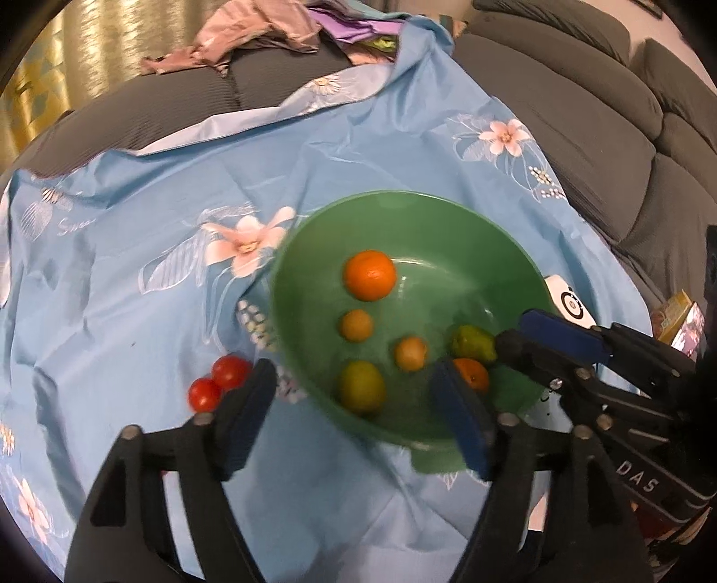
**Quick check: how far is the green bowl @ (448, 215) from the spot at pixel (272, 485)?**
About 267 millimetres

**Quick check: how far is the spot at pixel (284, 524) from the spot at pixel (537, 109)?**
About 826 millimetres

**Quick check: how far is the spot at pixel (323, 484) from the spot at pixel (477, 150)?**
About 608 millimetres

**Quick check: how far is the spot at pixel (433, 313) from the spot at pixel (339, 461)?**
About 155 millimetres

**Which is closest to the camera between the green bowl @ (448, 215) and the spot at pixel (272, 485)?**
The spot at pixel (272, 485)

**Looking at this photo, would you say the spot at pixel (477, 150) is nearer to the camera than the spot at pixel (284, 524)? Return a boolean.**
False

